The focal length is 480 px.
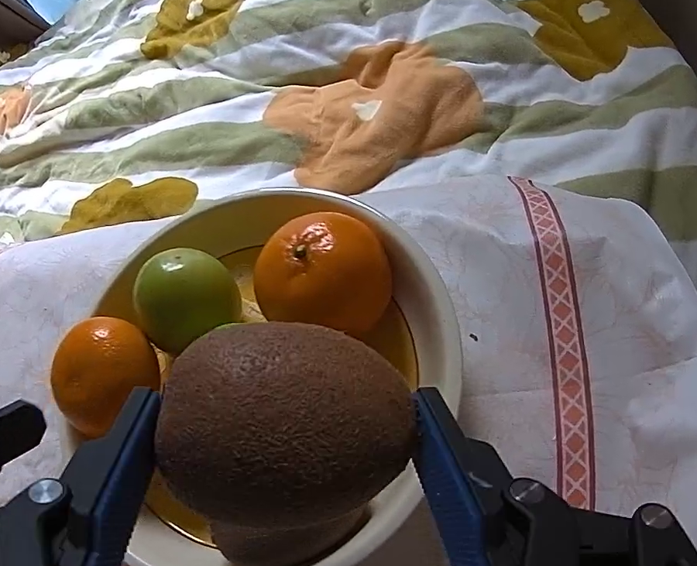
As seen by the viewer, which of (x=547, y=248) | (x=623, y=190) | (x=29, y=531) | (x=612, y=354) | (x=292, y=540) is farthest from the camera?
(x=623, y=190)

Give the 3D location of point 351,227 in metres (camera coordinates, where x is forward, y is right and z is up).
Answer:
(0.198, 0.001, 0.023)

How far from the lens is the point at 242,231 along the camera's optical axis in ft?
0.827

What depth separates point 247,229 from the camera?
25.1cm

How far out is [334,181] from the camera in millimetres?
518

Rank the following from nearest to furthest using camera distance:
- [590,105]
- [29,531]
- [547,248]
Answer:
1. [29,531]
2. [547,248]
3. [590,105]

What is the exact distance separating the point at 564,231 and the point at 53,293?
0.332 m

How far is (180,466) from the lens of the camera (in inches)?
3.52

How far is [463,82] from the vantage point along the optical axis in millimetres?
516

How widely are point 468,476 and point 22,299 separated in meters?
0.349

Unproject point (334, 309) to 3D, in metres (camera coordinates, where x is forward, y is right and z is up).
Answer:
(0.189, -0.006, -0.010)

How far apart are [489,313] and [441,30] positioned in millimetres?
491

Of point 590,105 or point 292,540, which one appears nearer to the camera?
point 292,540

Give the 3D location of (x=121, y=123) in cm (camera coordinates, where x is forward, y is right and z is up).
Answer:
(69.4, -37.2, 26.8)

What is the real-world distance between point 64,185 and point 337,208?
0.658 meters

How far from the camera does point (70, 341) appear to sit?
0.626 feet

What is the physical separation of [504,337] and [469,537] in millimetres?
147

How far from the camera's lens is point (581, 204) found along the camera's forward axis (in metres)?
0.237

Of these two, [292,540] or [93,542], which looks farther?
[292,540]

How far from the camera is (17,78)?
92.1 cm

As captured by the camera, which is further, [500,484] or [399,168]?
[399,168]

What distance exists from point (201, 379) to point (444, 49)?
0.576 meters

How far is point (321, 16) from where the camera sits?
0.616 metres
